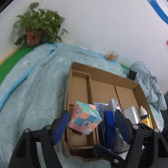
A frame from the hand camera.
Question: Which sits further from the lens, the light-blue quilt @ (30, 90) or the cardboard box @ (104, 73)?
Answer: The cardboard box

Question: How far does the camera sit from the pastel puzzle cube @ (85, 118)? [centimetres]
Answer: 18.6 centimetres

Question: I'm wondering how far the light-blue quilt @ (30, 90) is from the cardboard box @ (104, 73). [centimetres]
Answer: 38.4 centimetres

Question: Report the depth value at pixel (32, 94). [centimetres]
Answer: 27.6 centimetres

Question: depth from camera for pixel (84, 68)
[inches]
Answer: 16.2 inches

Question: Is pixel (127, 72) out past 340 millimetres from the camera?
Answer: Yes

